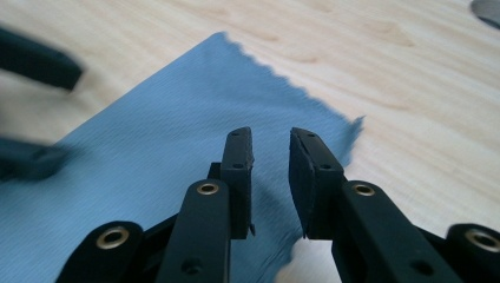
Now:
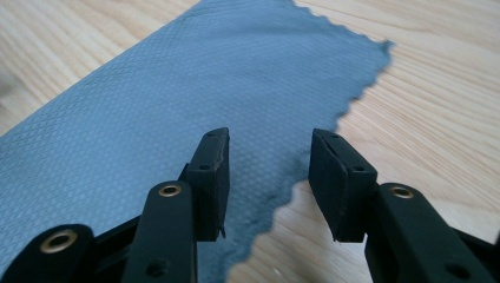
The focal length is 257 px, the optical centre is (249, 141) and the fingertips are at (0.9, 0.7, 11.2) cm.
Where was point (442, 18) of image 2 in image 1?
[420, 94]
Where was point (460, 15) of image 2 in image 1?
[437, 92]
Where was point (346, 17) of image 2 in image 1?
[325, 87]
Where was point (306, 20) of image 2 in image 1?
[283, 92]
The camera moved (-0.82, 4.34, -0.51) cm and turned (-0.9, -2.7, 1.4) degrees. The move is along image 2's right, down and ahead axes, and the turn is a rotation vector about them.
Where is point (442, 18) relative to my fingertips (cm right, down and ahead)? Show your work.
In image 1: (420, 94)
Lens distortion: small
With the camera's turn undone = (420, 94) rotated by (0.9, 2.7, -1.4) degrees = (437, 84)
Parallax in y = 84 − 18 = 66 px
Pixels from centre = 84 − 141 = -57 px
Depth = (focal length × move down − pixels from centre × move ahead) / parallax = (257 × 4.34 − (-57) × (-0.51)) / 66 = (1115.38 − 29.07) / 66 = 1086.31 / 66 = 16.5 cm
Right of the camera ≈ 12.5 cm
Down from the camera ≈ -8.0 cm
Offset = (right, down, depth) − fingertips = (12.5, -8.0, 16.5) − (0.9, 0.7, 11.2) = (11.6, -8.7, 5.3) cm
Between the fingers? no
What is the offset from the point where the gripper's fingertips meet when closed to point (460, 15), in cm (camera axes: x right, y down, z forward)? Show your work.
In image 1: (437, 92)
Lens distortion: small
With the camera's turn undone = (437, 92) rotated by (0.9, 2.7, -1.4) degrees = (456, 81)
Parallax in y = 81 − 15 = 66 px
Pixels from centre = 81 − 141 = -60 px
Depth = (focal length × move down − pixels from centre × move ahead) / parallax = (257 × 4.34 − (-60) × (-0.51)) / 66 = (1115.38 − 30.6) / 66 = 1084.78 / 66 = 16.4 cm
Right of the camera ≈ 13.6 cm
Down from the camera ≈ -8.1 cm
Offset = (right, down, depth) − fingertips = (13.6, -8.1, 16.4) − (0.9, 0.7, 11.2) = (12.7, -8.8, 5.2) cm
Between the fingers? no
